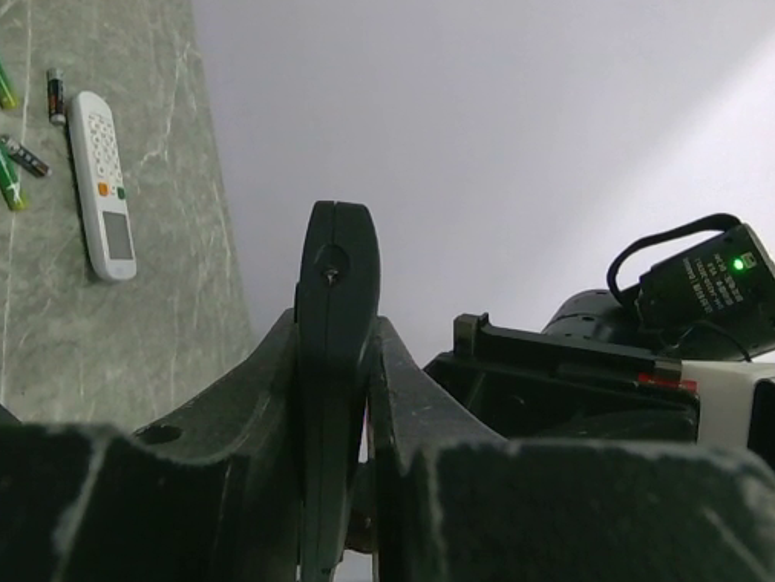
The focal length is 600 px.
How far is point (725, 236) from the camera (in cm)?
27.1
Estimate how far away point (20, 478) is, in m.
0.033
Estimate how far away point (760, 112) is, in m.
0.794
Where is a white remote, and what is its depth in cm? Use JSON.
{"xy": [91, 123], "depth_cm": 44.3}
